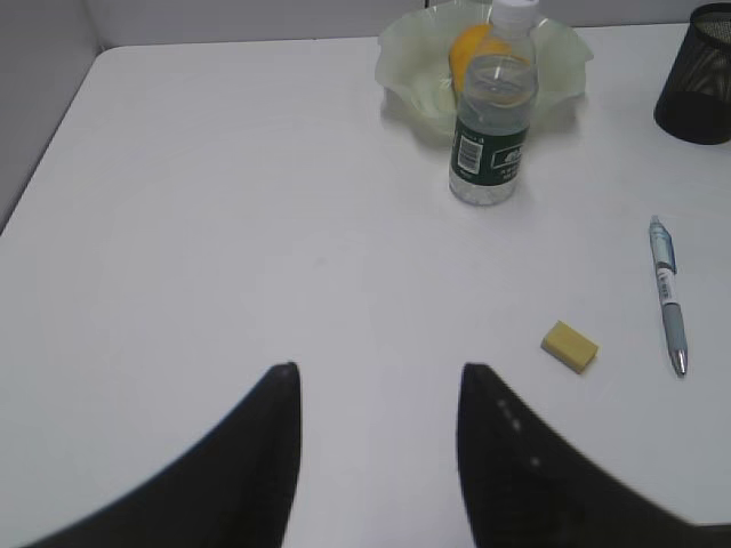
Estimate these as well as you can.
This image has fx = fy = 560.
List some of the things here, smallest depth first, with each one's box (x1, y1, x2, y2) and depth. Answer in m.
- yellow block: [541, 321, 599, 373], 0.389 m
- clear plastic water bottle: [450, 0, 538, 206], 0.416 m
- pen: [649, 216, 688, 378], 0.445 m
- black mesh pen holder: [654, 2, 731, 144], 0.521 m
- orange fruit: [449, 24, 511, 95], 0.575 m

